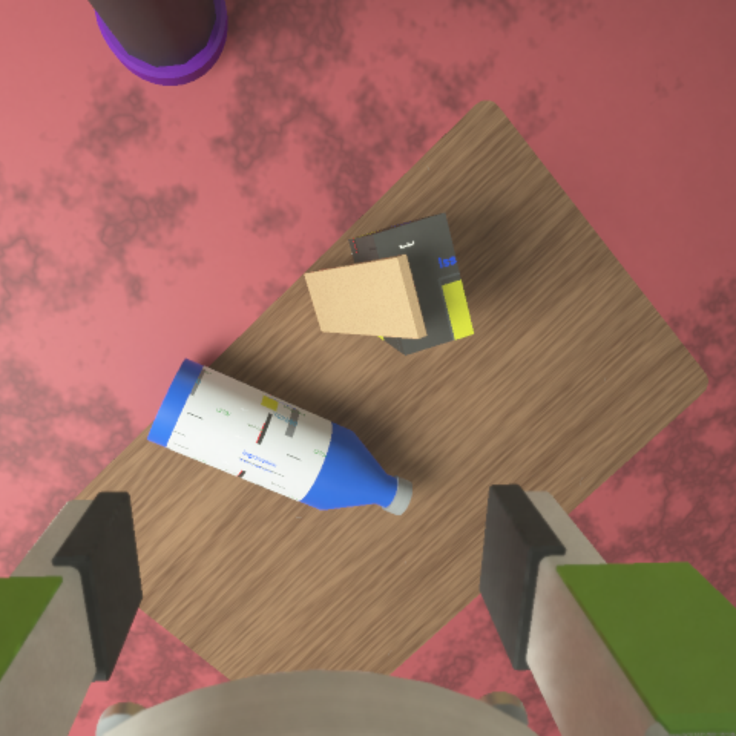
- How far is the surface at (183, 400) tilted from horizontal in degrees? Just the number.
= 22
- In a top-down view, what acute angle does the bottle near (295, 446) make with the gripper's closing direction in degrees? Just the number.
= 26
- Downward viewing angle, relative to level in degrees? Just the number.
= 74
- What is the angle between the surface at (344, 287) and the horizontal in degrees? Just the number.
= 71
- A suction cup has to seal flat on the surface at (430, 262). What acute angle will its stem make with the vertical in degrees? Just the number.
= 0
